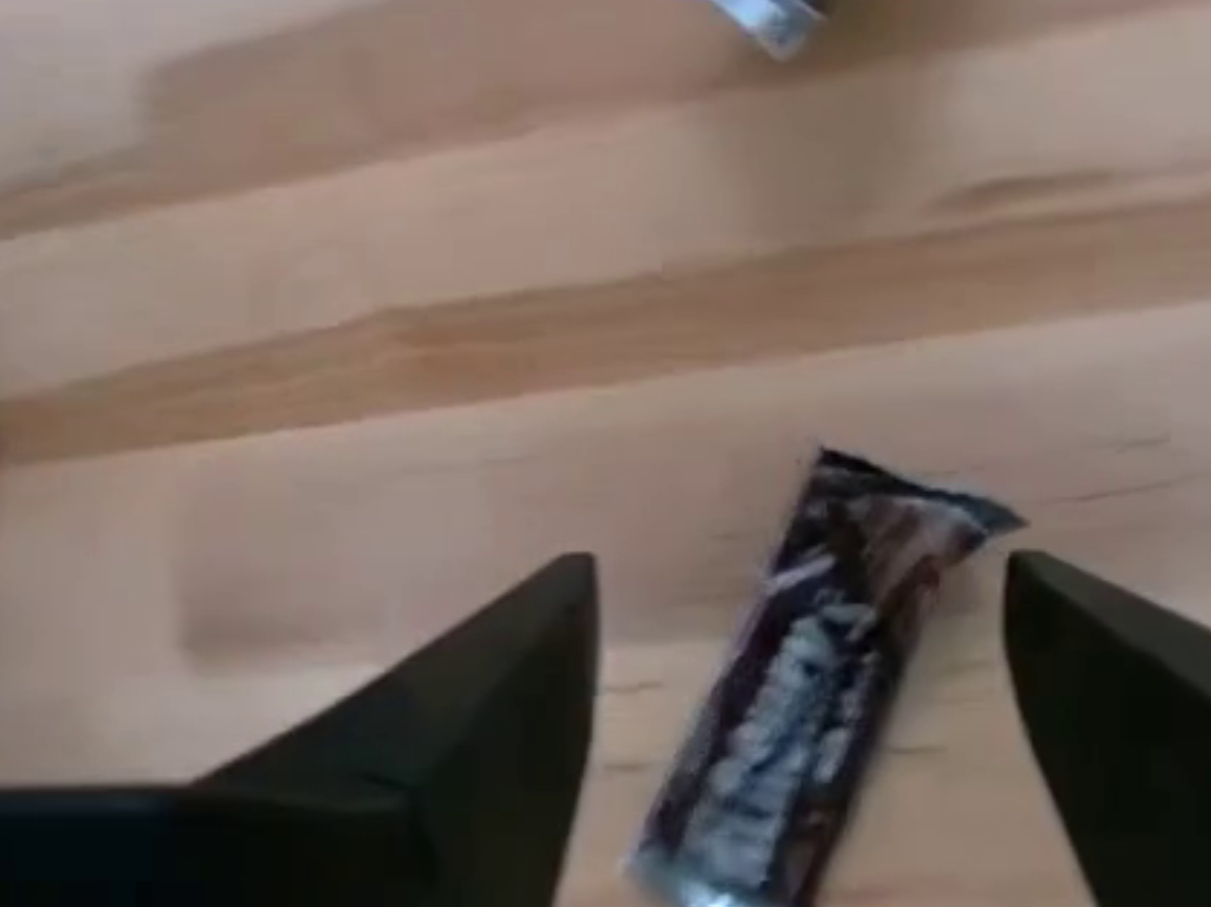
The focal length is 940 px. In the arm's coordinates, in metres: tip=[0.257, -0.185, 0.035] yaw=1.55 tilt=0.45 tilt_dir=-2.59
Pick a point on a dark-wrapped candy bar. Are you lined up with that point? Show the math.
Dark-wrapped candy bar: pixel (813, 697)
Spot straight below the gripper: (855, 552)
Error right in the picture ≈ -0.007 m
Error up in the picture ≈ -0.022 m
Picture right, in the arm's axes = (cos(yaw), sin(yaw)) = (cos(1.55), sin(1.55)) = (0.021, 1.000)
Picture up, in the arm's axes = (-sin(yaw), cos(yaw)) = (-1.000, 0.021)
Move = error right × picture right + error up × picture up = -0.007 × (0.021, 1.000) + (-0.022) × (-1.000, 0.021) = (0.022, -0.007) m
Target = tip + move = (0.257, -0.185) + (0.022, -0.007) = (0.279, -0.192) m
Distance to move = √(0.022² + (-0.007)²) = 0.023 m
Lined up (within 0.02 m)? 0.023 ≥ 0.02, so no
